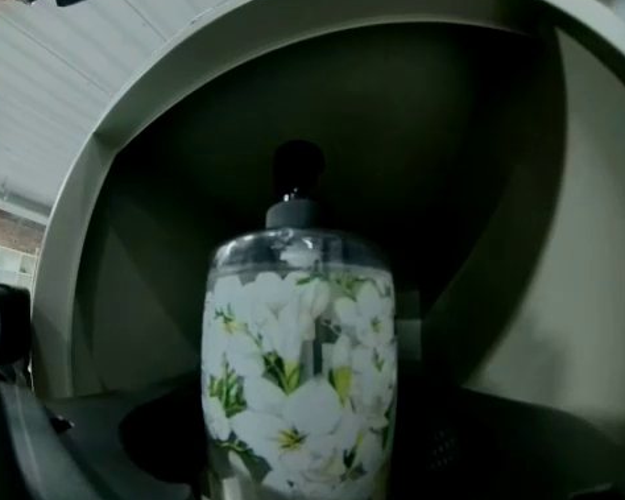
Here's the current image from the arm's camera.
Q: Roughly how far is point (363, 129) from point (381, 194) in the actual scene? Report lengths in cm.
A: Around 9.9 cm
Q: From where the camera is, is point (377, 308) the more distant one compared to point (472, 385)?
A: Nope
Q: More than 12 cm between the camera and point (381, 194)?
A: Yep
